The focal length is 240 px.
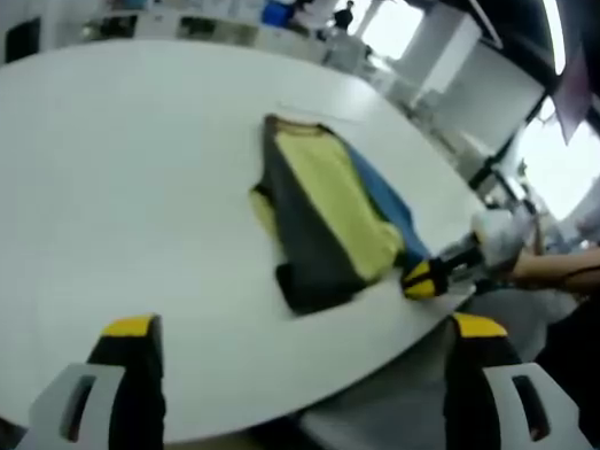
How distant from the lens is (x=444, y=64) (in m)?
3.061

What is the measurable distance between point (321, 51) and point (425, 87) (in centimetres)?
247.8

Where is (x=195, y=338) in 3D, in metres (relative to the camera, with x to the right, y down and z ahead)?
(-0.099, 0.109, 0.200)

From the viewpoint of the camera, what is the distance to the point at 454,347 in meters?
0.078

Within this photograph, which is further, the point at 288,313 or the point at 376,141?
the point at 376,141

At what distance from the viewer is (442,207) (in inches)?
22.69

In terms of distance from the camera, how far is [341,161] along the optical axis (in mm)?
465

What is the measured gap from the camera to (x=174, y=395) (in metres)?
0.157

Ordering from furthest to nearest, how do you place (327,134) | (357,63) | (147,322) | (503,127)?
(503,127), (357,63), (327,134), (147,322)

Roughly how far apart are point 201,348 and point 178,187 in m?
0.208

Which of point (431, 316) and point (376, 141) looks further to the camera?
point (376, 141)

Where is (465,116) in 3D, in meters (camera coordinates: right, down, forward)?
(3.170, -2.049, 3.549)

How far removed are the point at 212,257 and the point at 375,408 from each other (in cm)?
25.8

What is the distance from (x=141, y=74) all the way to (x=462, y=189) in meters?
1.100

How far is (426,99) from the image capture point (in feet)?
11.139

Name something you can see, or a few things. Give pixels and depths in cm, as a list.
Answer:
- garment (327,217): 36.5 cm
- white table (98,177): 24.9 cm

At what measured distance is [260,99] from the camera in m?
0.553

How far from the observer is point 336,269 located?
28.7 centimetres
